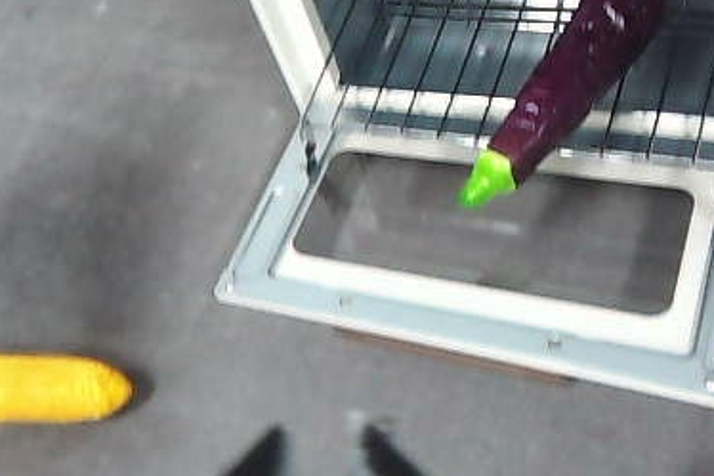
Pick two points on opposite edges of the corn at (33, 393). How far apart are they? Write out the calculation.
Real span ≈ 4.1 cm
Endpoints: (33, 354), (33, 421)
Span in the image = 421 - 354 = 67 px
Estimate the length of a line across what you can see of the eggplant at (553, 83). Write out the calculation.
Real span ≈ 3.6 cm
Endpoints: (533, 69), (590, 108)
Span in the image = sqrt((590 - 533)^2 + (108 - 69)^2) = 69 px
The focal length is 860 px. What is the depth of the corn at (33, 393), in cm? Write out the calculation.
Depth = focal length * real span / span in the image = 860 * 4.1 / 67 = 52.6 cm
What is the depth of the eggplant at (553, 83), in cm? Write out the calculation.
Depth = focal length * real span / span in the image = 860 * 3.6 / 69 = 44.9 cm
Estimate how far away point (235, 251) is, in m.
0.534
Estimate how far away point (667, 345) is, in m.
0.430
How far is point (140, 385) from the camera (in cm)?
55.3
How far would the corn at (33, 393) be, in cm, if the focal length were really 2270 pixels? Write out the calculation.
Depth = focal length * real span / span in the image = 2270 * 4.1 / 67 = 138.9 cm
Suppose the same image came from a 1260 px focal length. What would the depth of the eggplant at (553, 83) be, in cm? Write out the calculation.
Depth = focal length * real span / span in the image = 1260 * 3.6 / 69 = 65.7 cm
